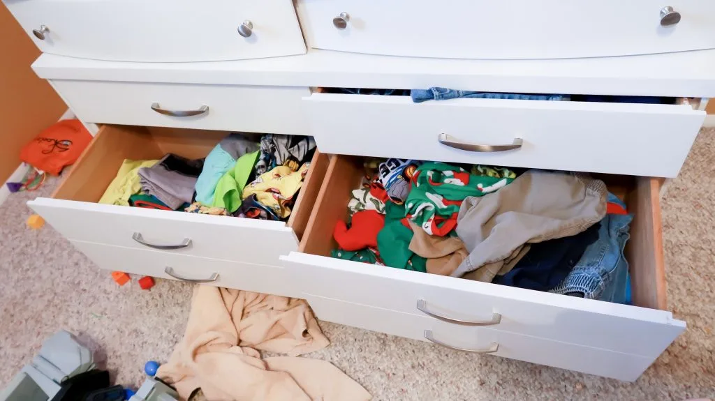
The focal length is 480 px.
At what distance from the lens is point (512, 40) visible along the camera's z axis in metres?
0.69

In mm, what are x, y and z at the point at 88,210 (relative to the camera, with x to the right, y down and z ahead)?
(-526, 19, 933)

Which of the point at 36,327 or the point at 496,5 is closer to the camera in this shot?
the point at 496,5

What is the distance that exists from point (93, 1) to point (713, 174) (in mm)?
1399

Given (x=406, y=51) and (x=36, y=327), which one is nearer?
(x=406, y=51)

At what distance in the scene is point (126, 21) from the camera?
82cm

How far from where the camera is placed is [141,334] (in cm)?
117

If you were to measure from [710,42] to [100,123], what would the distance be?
1.16 m

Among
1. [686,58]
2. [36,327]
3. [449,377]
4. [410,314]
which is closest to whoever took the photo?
[686,58]

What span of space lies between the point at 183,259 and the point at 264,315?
0.23m

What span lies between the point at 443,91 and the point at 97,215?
2.33 feet

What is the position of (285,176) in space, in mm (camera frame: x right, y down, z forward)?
(-149, -49, 985)

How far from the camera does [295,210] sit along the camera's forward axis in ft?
2.83

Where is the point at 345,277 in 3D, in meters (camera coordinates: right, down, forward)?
(-0.02, 0.13, 0.79)

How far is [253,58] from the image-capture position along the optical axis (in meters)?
0.83

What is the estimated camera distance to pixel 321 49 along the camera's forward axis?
31.9 inches

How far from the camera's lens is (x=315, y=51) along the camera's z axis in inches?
31.9

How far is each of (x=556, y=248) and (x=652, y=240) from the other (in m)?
0.14

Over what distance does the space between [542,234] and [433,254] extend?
0.20m

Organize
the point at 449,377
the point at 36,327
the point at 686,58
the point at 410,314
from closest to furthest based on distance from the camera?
the point at 686,58
the point at 410,314
the point at 449,377
the point at 36,327

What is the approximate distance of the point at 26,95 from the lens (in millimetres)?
1558

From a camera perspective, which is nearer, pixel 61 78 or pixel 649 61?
pixel 649 61

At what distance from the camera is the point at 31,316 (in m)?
1.25
